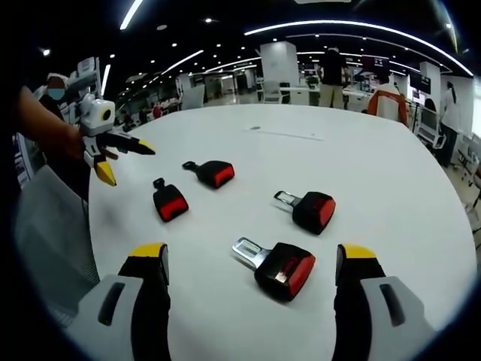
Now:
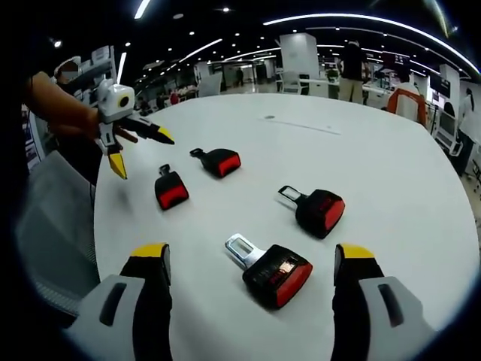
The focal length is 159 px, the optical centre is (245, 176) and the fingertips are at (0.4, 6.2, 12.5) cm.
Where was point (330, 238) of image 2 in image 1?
[325, 234]
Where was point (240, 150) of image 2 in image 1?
[232, 160]
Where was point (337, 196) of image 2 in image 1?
[327, 196]
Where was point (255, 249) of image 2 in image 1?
[261, 249]
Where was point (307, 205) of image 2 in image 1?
[301, 206]
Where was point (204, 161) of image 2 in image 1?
[198, 173]
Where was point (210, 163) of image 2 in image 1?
[204, 175]
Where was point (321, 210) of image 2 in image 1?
[315, 209]
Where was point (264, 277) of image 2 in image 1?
[275, 272]
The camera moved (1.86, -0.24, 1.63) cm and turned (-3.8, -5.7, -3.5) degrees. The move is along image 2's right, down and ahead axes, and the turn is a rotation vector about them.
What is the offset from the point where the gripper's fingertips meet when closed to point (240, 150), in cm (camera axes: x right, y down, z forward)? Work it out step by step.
In image 1: (232, 160)
Lens distortion: small
With the camera's turn undone = (232, 160) rotated by (3.8, 5.7, 3.5) degrees = (249, 149)
Shift in x = 249 - 240 = 9 px, too small to triangulate
Depth by eye ~ 36.0 cm
Right of the camera ~ -1.0 cm
Down from the camera ~ -6.1 cm
Offset = (right, down, depth) - fingertips = (-1.0, -6.1, 36.0) - (0.4, 6.2, 12.5) = (-1.4, -12.3, 23.5) cm
Between the fingers? no
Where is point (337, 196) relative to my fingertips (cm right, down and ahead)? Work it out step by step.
In image 1: (327, 196)
Lens distortion: too large to triangulate
Depth by eye ~ 16.3 cm
Right of the camera ~ 10.7 cm
Down from the camera ~ 2.3 cm
Offset = (right, down, depth) - fingertips = (10.7, 2.3, 16.3) - (0.4, 6.2, 12.5) = (10.3, -3.9, 3.8) cm
Between the fingers? no
